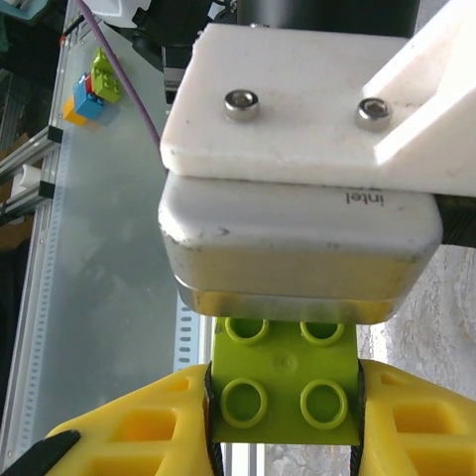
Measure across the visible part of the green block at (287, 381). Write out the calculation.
True span ≈ 3.1 cm
Endpoints: (212, 379), (357, 384)
Span in the image = √((357 - 212)² + (384 - 379)²) = 145 px
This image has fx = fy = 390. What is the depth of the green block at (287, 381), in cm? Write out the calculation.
Depth = focal length × true span / span in the image = 390 × 3.1 / 145 = 8.3 cm
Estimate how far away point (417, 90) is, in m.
0.060
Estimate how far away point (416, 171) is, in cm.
5.4
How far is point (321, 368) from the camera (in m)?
0.082
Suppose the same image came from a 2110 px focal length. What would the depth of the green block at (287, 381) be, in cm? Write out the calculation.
Depth = focal length × true span / span in the image = 2110 × 3.1 / 145 = 45.1 cm
